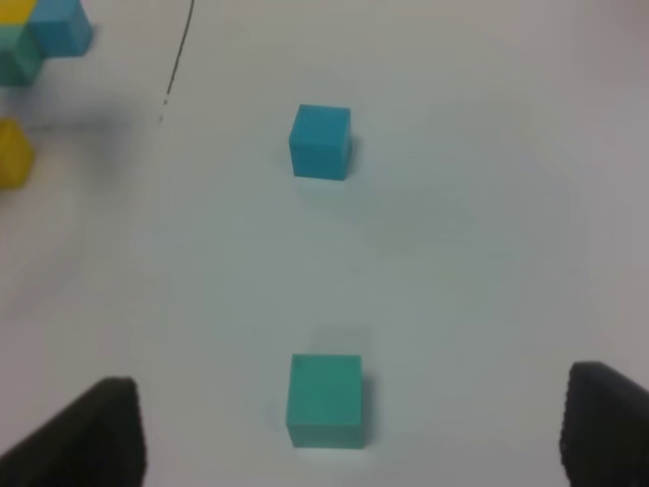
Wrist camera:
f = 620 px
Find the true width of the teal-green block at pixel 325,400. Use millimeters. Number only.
38

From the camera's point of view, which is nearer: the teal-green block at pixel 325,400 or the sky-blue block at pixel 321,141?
teal-green block

